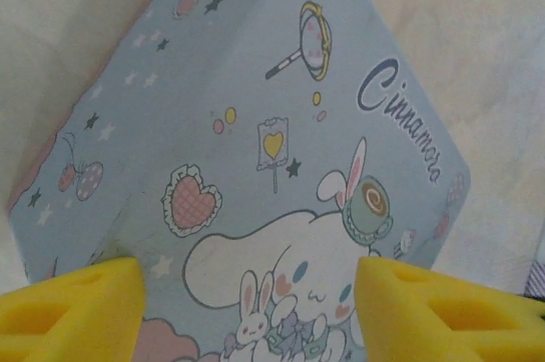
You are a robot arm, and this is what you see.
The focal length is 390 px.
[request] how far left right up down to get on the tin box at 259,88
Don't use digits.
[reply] Right three millimetres, up thirty-seven millimetres
